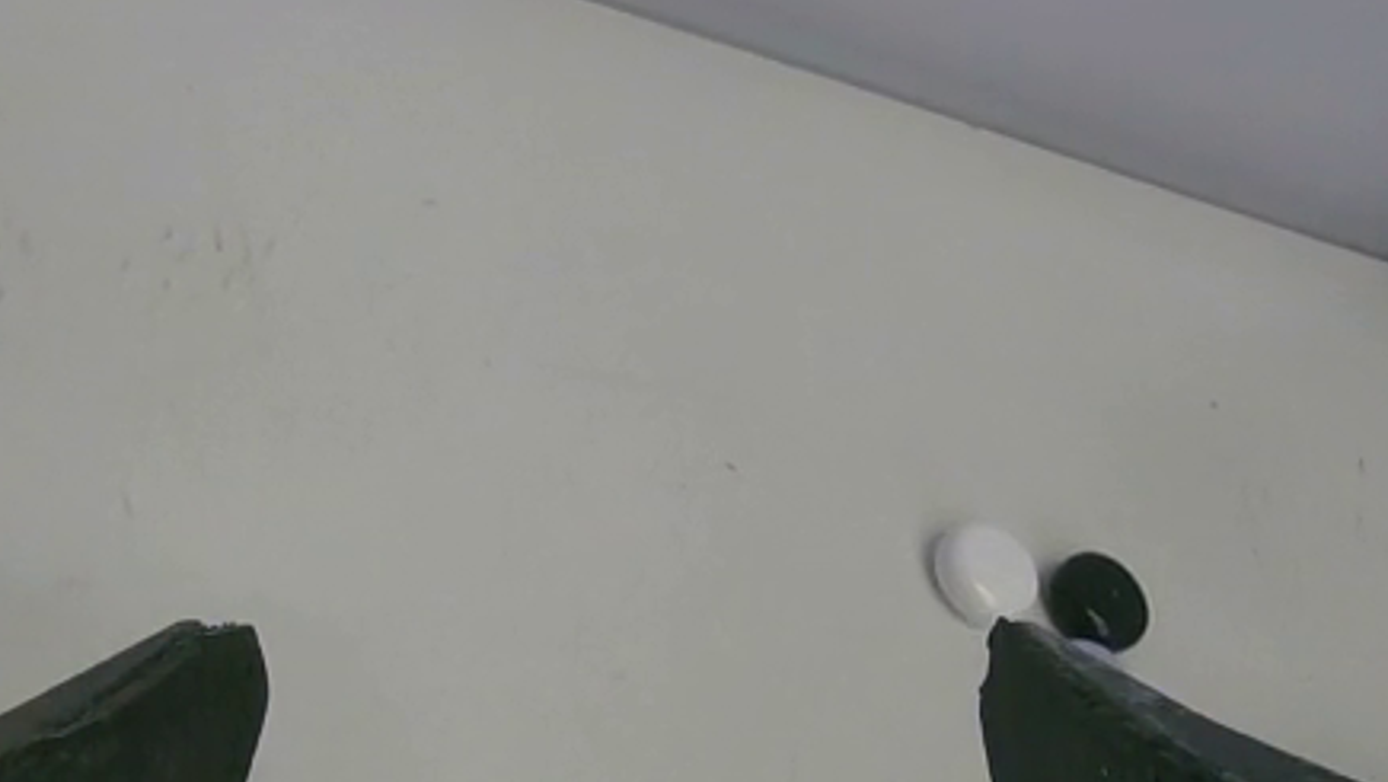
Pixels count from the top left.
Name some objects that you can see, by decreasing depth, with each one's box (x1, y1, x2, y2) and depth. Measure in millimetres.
black round disc: [1043, 552, 1149, 651]; 568 mm
white round disc: [932, 523, 1040, 629]; 548 mm

